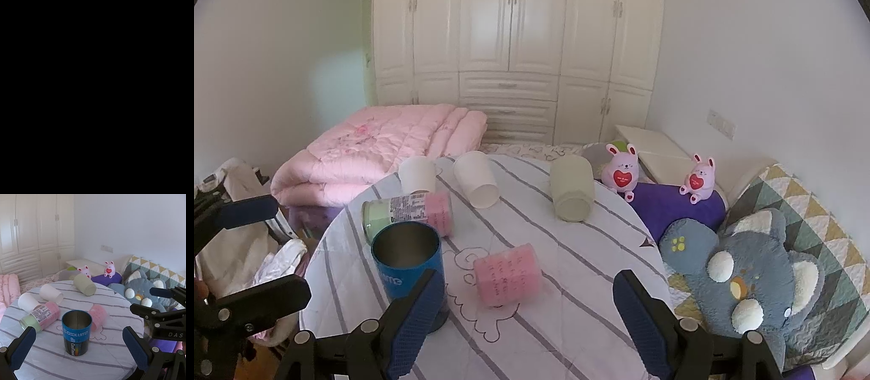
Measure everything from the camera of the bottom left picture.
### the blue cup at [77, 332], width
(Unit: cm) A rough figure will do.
6

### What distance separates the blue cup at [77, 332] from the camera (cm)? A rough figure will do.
19

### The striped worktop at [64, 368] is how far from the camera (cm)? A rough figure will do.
21

